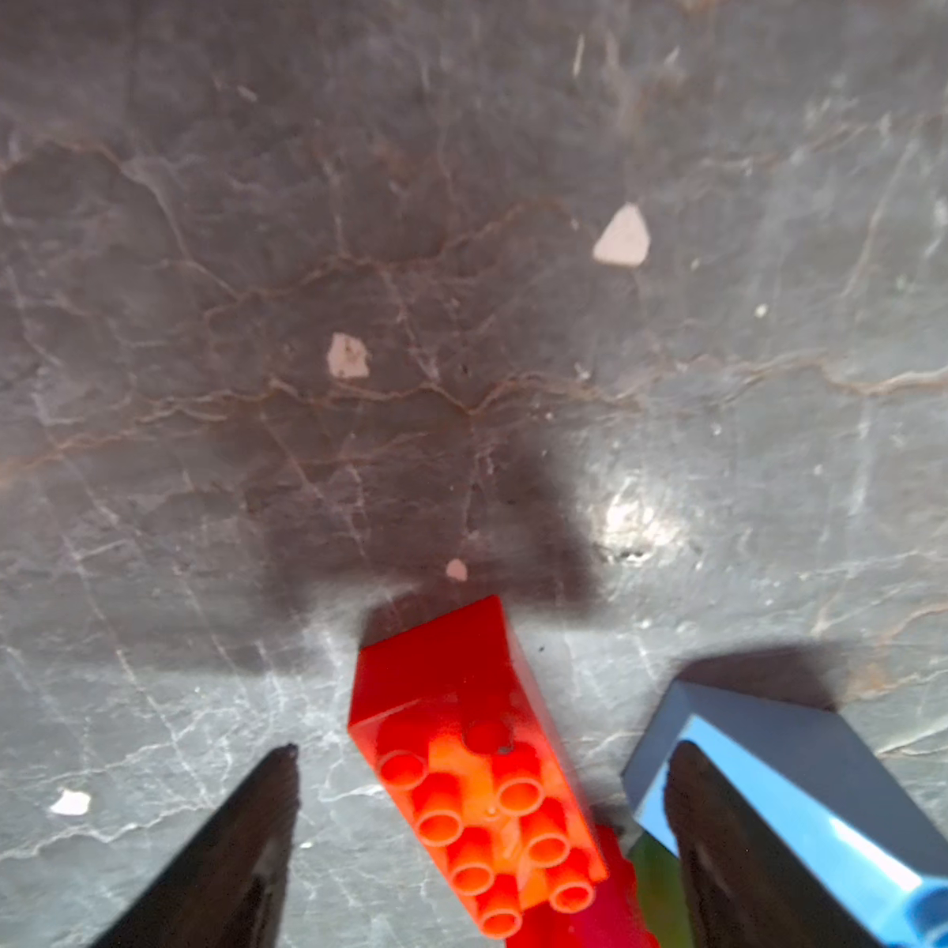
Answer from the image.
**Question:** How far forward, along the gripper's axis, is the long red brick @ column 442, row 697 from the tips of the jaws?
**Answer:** 0.2 in

